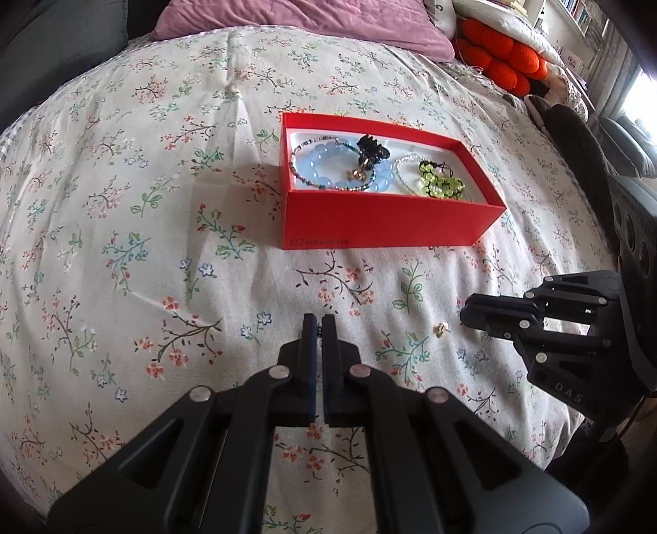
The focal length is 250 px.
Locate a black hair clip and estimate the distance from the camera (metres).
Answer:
(371, 149), 0.167 metres

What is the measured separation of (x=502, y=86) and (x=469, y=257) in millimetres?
862

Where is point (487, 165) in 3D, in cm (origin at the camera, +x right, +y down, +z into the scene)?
(24.6, -13.6, 28.9)

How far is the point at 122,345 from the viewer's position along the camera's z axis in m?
0.118

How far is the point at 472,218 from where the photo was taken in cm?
17.2

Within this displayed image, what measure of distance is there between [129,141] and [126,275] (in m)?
0.165

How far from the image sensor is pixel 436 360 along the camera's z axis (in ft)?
0.518

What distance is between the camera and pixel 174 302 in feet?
0.458

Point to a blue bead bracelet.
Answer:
[316, 161]

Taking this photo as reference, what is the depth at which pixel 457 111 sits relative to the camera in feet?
1.155

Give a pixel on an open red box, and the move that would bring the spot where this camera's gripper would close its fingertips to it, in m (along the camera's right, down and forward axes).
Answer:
(386, 224), offset (0.046, -0.058, 0.035)

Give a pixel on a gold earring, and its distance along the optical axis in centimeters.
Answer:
[358,173], 16.9 centimeters

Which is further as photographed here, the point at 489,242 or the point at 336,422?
the point at 489,242

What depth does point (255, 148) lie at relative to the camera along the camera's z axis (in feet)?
0.712

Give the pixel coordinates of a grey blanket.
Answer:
(575,136)

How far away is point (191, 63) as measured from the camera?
249 mm

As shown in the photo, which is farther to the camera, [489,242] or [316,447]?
[489,242]

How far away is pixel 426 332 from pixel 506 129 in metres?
0.494

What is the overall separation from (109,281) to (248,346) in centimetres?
11.3

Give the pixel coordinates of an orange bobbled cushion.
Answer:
(500, 54)

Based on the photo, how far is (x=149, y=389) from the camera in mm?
110

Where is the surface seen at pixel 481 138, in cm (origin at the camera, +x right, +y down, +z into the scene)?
(27.4, -20.2, 32.3)

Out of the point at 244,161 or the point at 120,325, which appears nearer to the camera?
the point at 120,325
